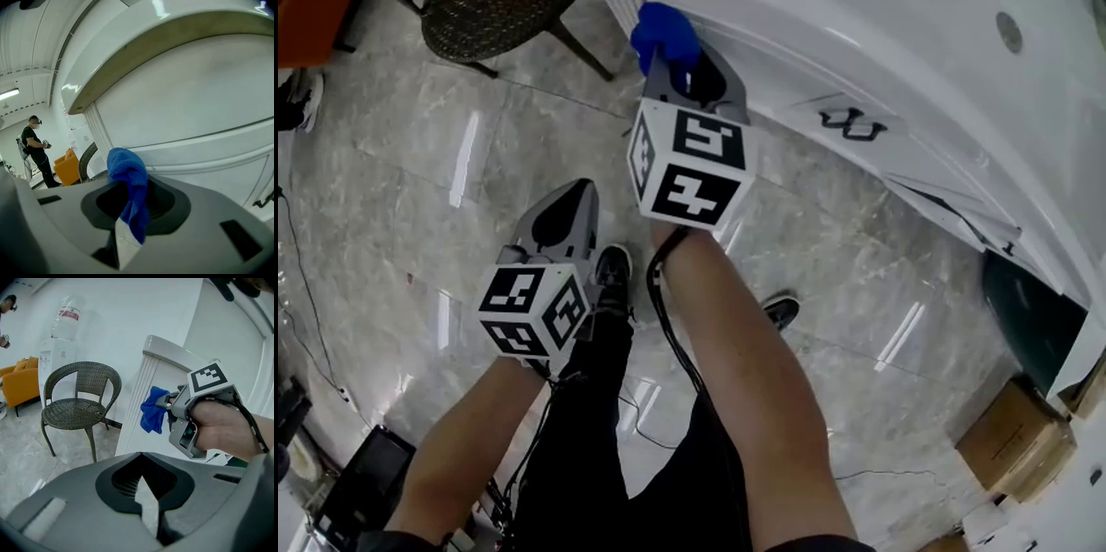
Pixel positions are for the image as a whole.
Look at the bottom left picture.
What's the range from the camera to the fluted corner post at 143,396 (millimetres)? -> about 278 millimetres
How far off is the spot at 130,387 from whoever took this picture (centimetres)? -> about 75.5 centimetres
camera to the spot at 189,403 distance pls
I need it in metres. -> about 0.108 metres
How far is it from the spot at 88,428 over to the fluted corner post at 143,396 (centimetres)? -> about 32.6 centimetres
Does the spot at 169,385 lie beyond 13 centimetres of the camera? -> yes
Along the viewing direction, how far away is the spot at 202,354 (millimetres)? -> about 588 millimetres
